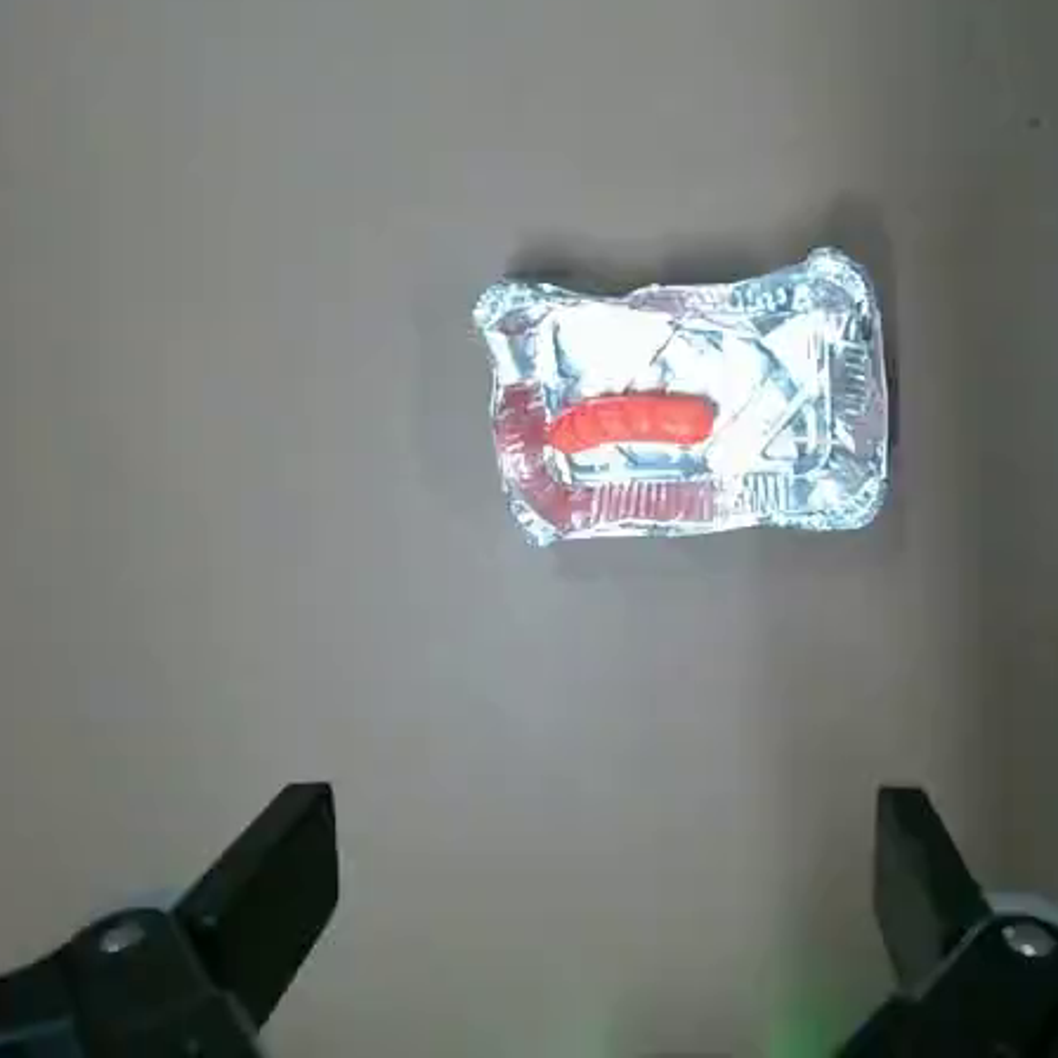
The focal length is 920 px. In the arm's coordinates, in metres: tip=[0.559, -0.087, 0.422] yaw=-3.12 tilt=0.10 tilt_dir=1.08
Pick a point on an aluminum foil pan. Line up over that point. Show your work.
Aluminum foil pan: at (721, 407)
Going straight down, the gripper lands at: (693, 440)
Offset right in the image ≈ 0.016 m
Offset up in the image ≈ 0.020 m
Image right, in the arm's axes = (cos(yaw), sin(yaw)) = (cos(-3.12), sin(-3.12)) = (-1.000, -0.022)
Image up, in the arm's axes = (-sin(yaw), cos(yaw)) = (0.022, -1.000)
Move = offset right × image right + offset up × image up = 0.016 × (-1.000, -0.022) + 0.020 × (0.022, -1.000) = (-0.016, -0.020) m
New position = tip + move = (0.559, -0.087) + (-0.016, -0.020) = (0.543, -0.107) m
Distance to move = √((-0.016)² + (-0.020)²) = 0.026 m
Lined up already (within 0.02 m)? 0.026 ≥ 0.02, so no
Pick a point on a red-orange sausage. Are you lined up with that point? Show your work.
Red-orange sausage: at (622, 419)
Going straight down, the gripper lands at: (693, 440)
Offset right in the image ≈ -0.043 m
Offset up in the image ≈ 0.013 m
Image right, in the arm's axes = (cos(yaw), sin(yaw)) = (cos(-3.12), sin(-3.12)) = (-1.000, -0.022)
Image up, in the arm's axes = (-sin(yaw), cos(yaw)) = (0.022, -1.000)
Move = offset right × image right + offset up × image up = -0.043 × (-1.000, -0.022) + 0.013 × (0.022, -1.000) = (0.043, -0.012) m
New position = tip + move = (0.559, -0.087) + (0.043, -0.012) = (0.602, -0.099) m
Distance to move = √(0.043² + (-0.012)²) = 0.045 m
Lined up (within 0.02 m)? 0.045 ≥ 0.02, so no
